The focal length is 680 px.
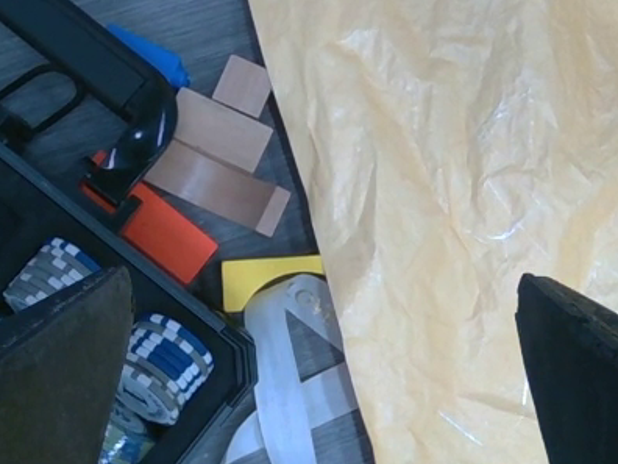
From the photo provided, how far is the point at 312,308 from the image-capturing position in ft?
1.155

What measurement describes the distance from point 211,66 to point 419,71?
11.0 centimetres

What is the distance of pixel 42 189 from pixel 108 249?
0.124 feet

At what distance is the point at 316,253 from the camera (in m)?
0.356

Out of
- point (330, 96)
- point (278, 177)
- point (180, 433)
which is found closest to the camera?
point (180, 433)

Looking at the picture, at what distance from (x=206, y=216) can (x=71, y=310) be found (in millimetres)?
234

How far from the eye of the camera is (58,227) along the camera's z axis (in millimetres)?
294

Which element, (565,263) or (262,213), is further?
(565,263)

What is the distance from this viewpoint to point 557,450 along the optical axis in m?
0.123

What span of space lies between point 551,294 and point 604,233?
269 millimetres

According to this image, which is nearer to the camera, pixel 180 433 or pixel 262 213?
pixel 180 433

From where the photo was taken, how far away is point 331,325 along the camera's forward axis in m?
0.353

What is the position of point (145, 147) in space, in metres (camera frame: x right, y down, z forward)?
(-0.073, -0.038, 0.306)

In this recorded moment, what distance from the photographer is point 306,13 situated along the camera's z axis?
1.105ft

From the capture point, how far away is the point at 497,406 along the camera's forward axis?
0.357m

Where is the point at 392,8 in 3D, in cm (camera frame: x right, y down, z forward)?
(4.3, -11.5, 33.9)

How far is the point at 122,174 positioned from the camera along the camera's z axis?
1.000ft

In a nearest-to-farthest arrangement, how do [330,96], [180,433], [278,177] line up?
[180,433]
[330,96]
[278,177]

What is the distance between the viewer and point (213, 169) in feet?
1.120

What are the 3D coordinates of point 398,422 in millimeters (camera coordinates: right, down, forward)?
(45, 95, 341)

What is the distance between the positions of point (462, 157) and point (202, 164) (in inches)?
5.29

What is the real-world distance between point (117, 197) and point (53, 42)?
0.076 meters

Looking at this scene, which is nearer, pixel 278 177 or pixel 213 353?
pixel 213 353
